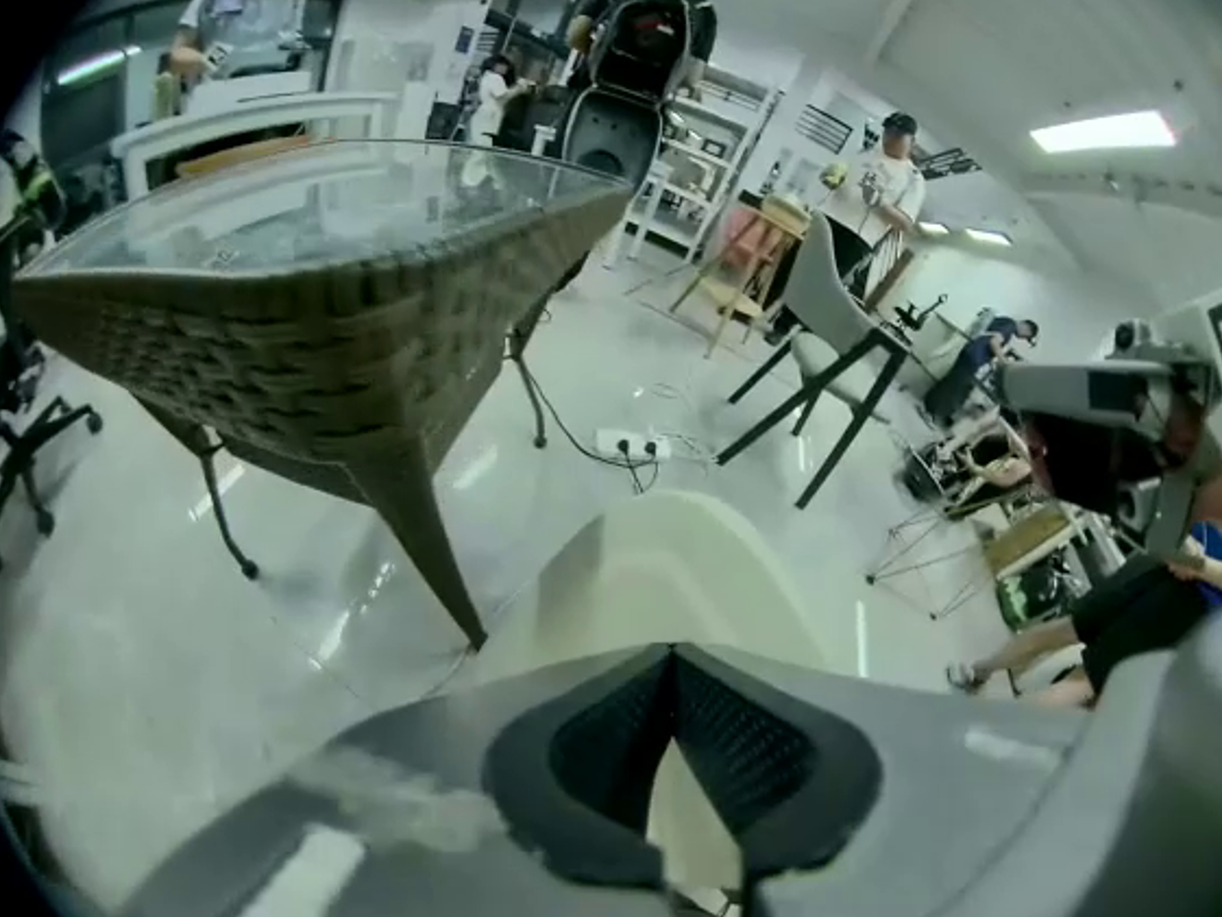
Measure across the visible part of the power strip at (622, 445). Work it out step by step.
Actual size ≈ 23.0 cm
Edges: (594, 442), (672, 452)
Size in pixels = √((672 - 594)² + (452 - 442)²) = 79 px
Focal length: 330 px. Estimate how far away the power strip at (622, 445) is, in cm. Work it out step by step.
Depth = focal length · actual size / size in pixels = 330 · 23.0 / 79 = 96.1 cm
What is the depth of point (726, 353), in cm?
170.5
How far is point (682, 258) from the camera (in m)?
2.85
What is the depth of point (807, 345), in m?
0.96
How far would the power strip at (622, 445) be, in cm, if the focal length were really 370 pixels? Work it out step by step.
Depth = focal length · actual size / size in pixels = 370 · 23.0 / 79 = 107.7 cm
